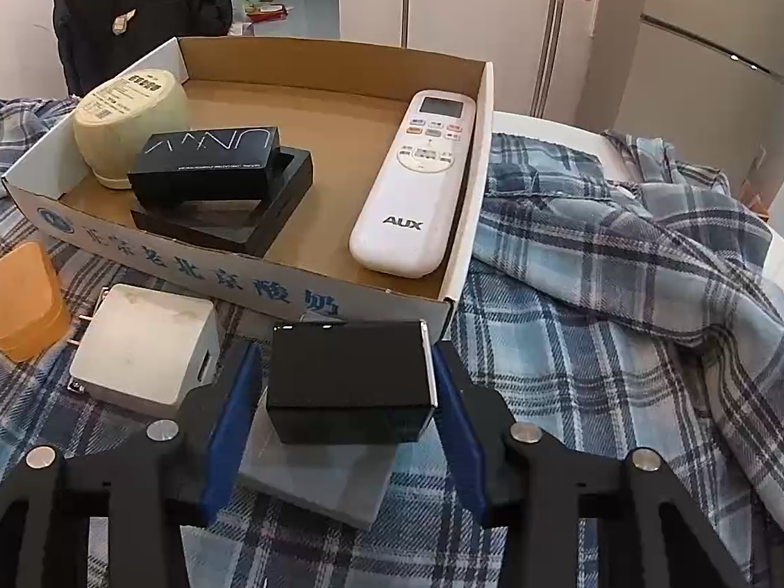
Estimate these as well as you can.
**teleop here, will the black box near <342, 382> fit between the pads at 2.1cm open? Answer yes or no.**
no

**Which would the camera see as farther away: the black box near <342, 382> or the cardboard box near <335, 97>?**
the cardboard box

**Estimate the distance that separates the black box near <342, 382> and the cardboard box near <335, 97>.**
22.6cm

